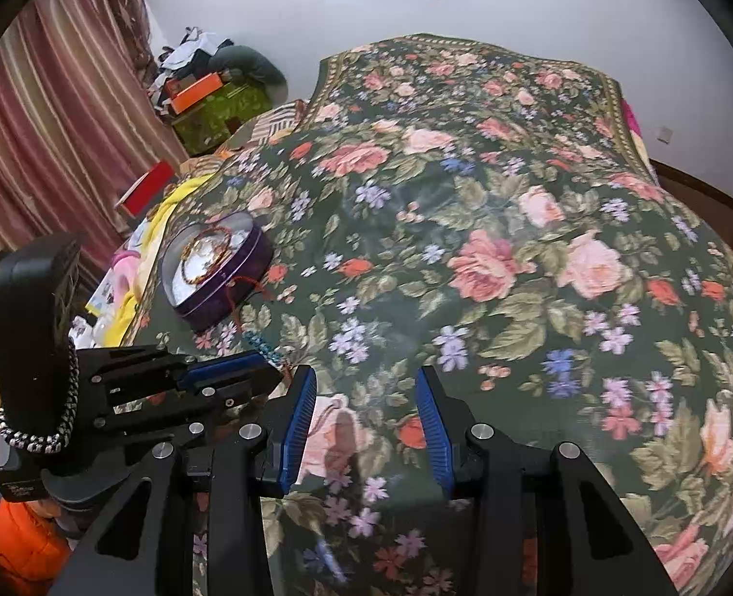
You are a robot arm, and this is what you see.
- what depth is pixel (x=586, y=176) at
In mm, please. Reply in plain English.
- Seen from the camera, pixel (x=586, y=176) lies at a depth of 187 millimeters.
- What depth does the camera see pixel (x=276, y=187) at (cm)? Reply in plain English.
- The camera sees pixel (x=276, y=187) at a depth of 28.6 centimeters.
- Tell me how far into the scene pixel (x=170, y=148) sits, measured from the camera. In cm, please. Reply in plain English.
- Looking through the camera, pixel (x=170, y=148) is about 133.8 centimeters away.
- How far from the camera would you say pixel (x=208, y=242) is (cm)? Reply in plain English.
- The distance from the camera to pixel (x=208, y=242) is 23.6 centimeters.
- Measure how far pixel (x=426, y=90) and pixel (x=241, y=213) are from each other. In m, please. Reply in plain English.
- The straight-line distance between pixel (x=426, y=90) and pixel (x=241, y=213) is 0.504 meters.
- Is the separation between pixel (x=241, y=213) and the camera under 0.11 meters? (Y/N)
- N
